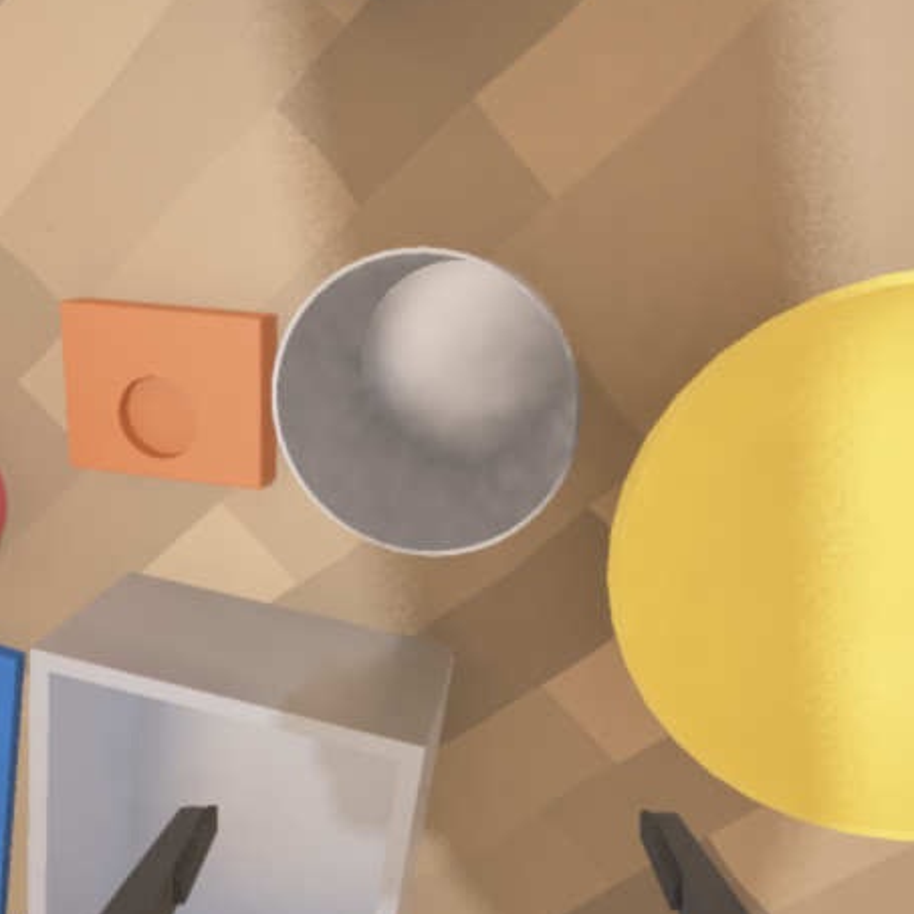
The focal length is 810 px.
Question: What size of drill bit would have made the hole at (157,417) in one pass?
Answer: around 0.031 meters

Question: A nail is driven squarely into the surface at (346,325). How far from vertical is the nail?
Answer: around 85°

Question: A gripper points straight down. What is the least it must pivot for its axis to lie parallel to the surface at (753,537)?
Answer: around 87°

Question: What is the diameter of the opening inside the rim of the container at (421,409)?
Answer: around 0.079 meters

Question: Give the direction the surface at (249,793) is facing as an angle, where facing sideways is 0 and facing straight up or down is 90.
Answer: around 90°

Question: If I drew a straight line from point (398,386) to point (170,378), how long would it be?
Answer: around 0.080 meters

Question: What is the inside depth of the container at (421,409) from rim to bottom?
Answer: around 0.068 meters

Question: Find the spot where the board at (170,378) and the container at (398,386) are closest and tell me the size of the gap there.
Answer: around 0.030 meters

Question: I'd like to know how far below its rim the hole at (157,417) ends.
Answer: around 0.007 meters

